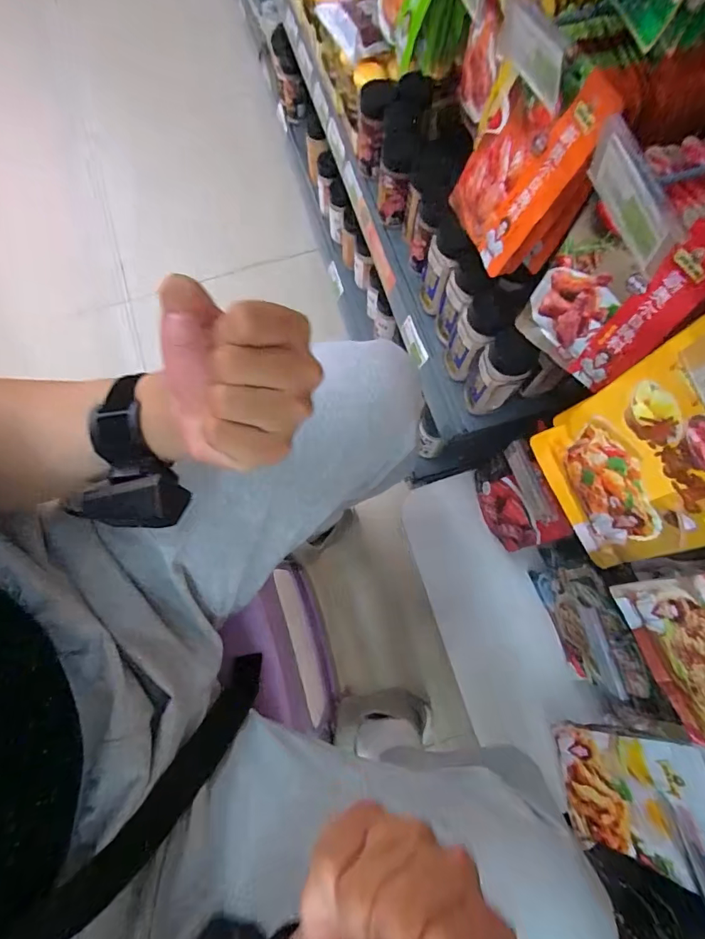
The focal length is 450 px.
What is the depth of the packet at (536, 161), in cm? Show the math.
Edges: (608, 71), (491, 278)
Real size: about 22.7 cm
Apparent size = sqrt((608 - 491)^2 + (278 - 71)^2) = 238 px
Distance from the camera = focal length * real size / apparent size = 450 * 22.7 / 238 = 42.9 cm
